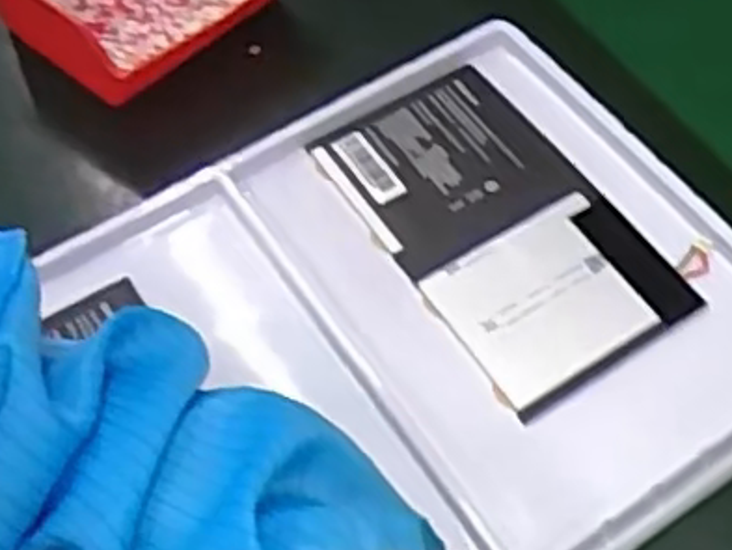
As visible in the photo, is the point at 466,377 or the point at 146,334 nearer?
the point at 146,334

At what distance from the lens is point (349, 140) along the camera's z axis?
522mm

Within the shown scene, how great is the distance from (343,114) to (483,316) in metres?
0.131

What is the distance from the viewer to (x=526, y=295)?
463 millimetres

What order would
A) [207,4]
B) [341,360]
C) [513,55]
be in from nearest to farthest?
[341,360]
[513,55]
[207,4]

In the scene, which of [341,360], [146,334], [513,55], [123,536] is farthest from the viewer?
[513,55]

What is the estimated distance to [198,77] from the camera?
617 mm

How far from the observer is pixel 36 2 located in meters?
0.549

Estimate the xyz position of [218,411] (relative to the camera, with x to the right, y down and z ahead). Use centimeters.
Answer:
(-4.3, 4.0, 34.5)

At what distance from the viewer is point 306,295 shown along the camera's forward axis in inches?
18.89

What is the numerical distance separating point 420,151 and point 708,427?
186mm

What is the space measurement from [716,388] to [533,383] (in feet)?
0.233

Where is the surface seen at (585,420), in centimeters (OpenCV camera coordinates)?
(8.4, 5.5, 42.5)

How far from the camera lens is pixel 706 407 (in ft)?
1.356

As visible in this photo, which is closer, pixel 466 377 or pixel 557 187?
pixel 466 377

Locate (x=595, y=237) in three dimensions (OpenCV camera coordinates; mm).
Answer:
(98, -16, 478)

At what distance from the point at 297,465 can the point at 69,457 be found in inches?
2.38

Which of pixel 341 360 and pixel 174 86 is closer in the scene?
pixel 341 360

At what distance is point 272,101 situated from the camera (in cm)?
60.1

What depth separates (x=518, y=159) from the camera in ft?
1.659

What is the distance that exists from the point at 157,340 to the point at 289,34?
267 mm

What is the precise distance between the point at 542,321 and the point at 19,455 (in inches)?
8.58

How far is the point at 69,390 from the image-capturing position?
1.100ft
